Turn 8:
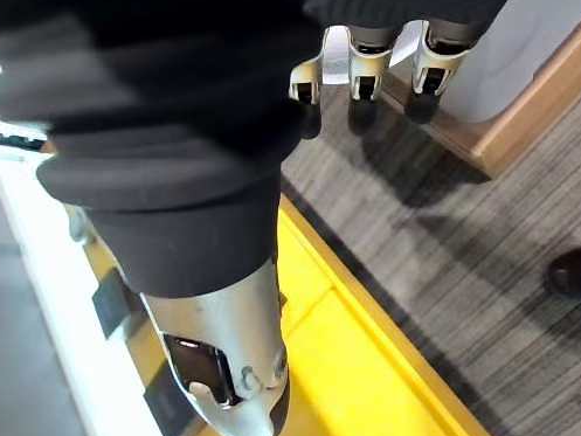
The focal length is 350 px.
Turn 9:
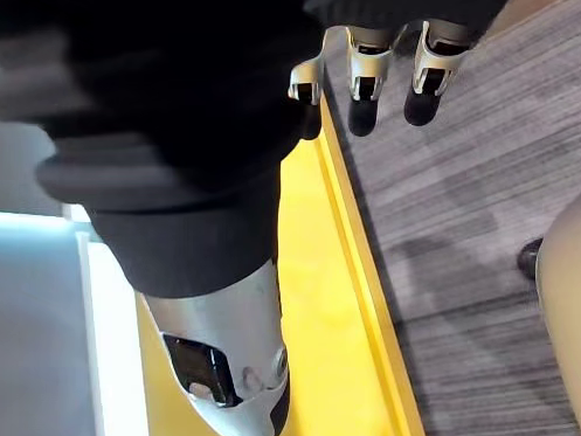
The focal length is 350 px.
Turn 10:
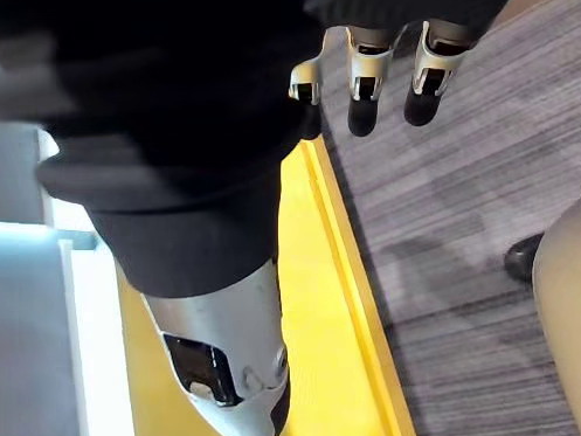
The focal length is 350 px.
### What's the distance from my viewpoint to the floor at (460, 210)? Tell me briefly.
The depth is 570 millimetres.

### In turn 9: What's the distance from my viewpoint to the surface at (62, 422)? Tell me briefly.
That's 828 millimetres.

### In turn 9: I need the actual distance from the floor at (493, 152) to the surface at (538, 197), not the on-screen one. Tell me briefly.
It comes to 96 millimetres.

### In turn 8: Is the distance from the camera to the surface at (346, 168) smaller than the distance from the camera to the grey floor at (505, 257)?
no

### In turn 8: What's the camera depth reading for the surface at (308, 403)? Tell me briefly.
474 millimetres.

